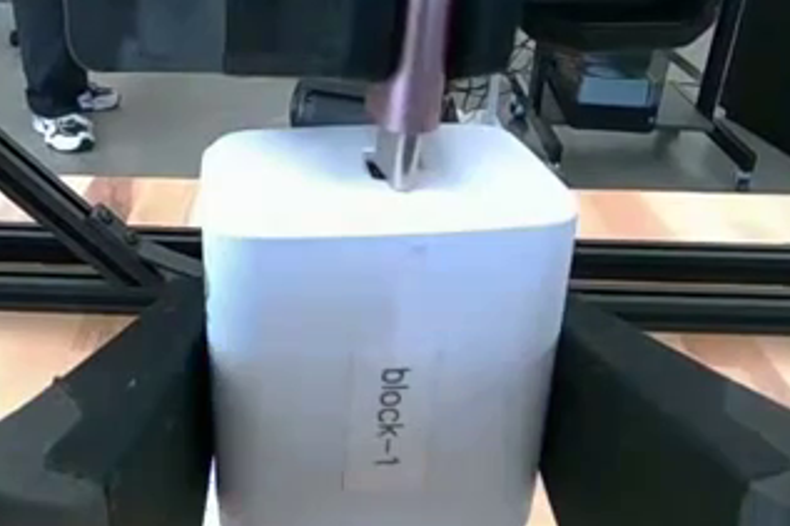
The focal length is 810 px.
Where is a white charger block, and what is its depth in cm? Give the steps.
Pixel: (382, 345)
Endpoints: (209, 345), (560, 335)
Apparent span = √((560 - 209)² + (345 - 335)²) = 351 px
Actual span ≈ 3.8 cm
Depth = focal length · actual span / apparent span = 810 · 3.8 / 351 = 8.8 cm
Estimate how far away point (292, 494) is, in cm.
9.1
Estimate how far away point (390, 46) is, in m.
0.083
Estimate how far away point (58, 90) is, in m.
2.350
